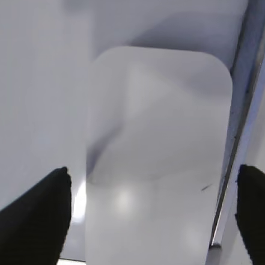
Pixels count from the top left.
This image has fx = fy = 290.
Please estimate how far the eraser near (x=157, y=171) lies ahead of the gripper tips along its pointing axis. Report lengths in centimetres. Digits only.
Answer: 1.9
